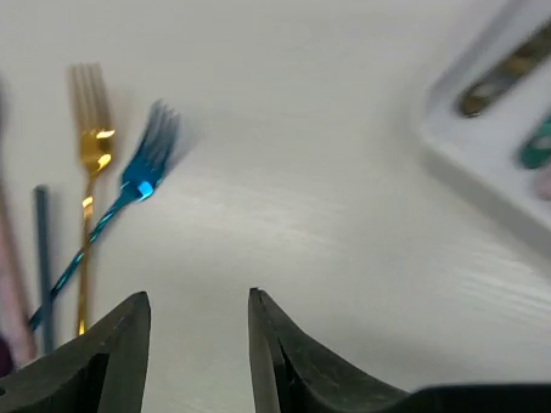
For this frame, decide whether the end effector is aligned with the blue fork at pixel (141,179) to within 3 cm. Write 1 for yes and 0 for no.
0

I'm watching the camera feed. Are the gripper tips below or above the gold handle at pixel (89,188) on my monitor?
Below.

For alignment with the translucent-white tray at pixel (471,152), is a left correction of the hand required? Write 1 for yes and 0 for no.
0

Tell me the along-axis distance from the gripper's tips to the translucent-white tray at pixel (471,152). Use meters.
Around 0.093 m.

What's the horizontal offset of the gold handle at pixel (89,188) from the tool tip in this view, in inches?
Left: 2.7 in.

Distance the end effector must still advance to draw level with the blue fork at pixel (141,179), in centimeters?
Around 12.2 cm.

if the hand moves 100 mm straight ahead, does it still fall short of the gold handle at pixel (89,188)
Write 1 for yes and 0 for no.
1

